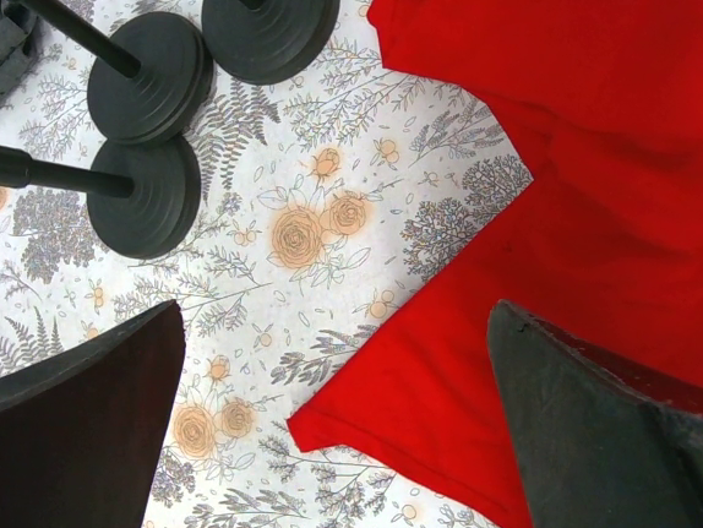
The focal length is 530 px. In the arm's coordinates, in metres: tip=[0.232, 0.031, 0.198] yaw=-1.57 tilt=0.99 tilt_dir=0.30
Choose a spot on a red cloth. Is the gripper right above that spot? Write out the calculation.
Red cloth: at (655, 59)
Where the gripper would land: (467, 291)
Error right in the image ≈ 0.094 m
Error up in the image ≈ 0.096 m
Image right, in the arm's axes = (cos(yaw), sin(yaw)) = (cos(-1.57), sin(-1.57)) = (0.001, -1.000)
Image up, in the arm's axes = (-sin(yaw), cos(yaw)) = (1.000, 0.001)
Move = error right × image right + error up × image up = 0.094 × (0.001, -1.000) + 0.096 × (1.000, 0.001) = (0.096, -0.094) m
Target = tip + move = (0.232, 0.031) + (0.096, -0.094) = (0.328, -0.063) m
Length of the move = √(0.096² + (-0.094)²) = 0.134 m
Lined up (within 0.02 m)? 0.134 ≥ 0.02, so no
